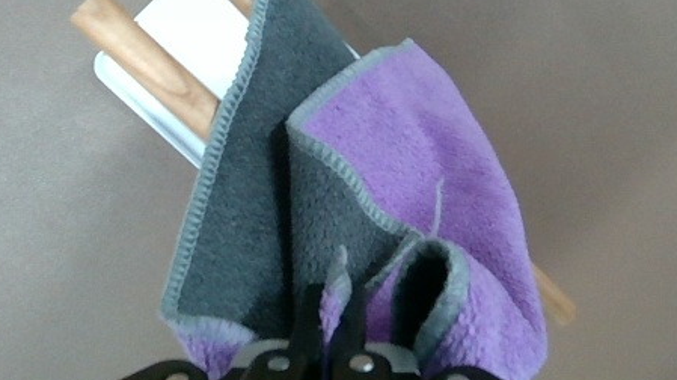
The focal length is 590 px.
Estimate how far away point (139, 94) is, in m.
0.30
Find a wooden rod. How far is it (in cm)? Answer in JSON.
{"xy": [106, 23], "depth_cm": 18.6}
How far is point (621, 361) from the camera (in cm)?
41.4
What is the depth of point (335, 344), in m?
0.13
